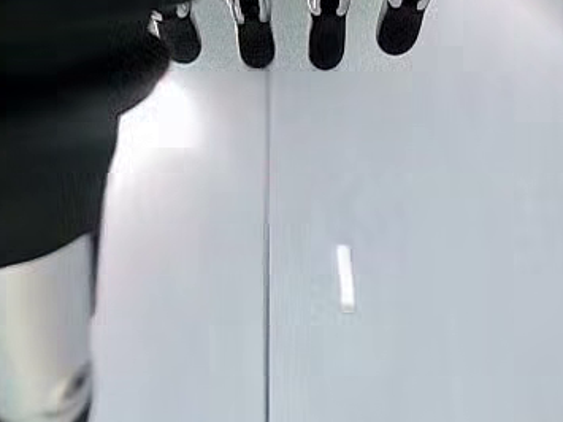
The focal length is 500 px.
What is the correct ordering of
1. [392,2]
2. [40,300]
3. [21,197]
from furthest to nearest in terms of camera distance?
[392,2]
[40,300]
[21,197]

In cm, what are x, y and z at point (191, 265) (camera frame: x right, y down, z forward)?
(-10.6, 6.3, 59.7)

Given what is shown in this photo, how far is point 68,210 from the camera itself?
66 mm

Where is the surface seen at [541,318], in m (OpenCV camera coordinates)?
(0.264, 0.107, 0.513)

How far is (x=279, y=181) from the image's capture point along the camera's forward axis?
605mm

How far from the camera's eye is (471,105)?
1.902ft

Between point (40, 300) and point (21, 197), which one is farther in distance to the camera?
point (40, 300)

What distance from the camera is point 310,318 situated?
55.8 centimetres

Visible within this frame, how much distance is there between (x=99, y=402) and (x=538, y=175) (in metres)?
0.547

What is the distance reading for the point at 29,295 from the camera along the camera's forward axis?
0.098 metres

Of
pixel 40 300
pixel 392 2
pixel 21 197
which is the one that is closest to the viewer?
pixel 21 197

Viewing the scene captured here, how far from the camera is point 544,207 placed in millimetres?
535

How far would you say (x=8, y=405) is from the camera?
0.114m

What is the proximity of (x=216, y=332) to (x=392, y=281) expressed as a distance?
204 millimetres

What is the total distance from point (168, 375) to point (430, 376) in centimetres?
28.2

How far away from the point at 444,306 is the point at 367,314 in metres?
0.081

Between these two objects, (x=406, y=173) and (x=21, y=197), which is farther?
(x=406, y=173)

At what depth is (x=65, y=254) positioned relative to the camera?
0.079 metres

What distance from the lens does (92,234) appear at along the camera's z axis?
0.278ft

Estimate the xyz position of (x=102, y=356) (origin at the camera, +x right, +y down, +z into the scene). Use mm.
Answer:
(-204, 164, 588)

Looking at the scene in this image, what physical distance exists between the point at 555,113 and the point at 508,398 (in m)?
0.314

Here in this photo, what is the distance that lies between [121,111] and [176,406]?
553 millimetres

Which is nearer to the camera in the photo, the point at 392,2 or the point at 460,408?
the point at 392,2
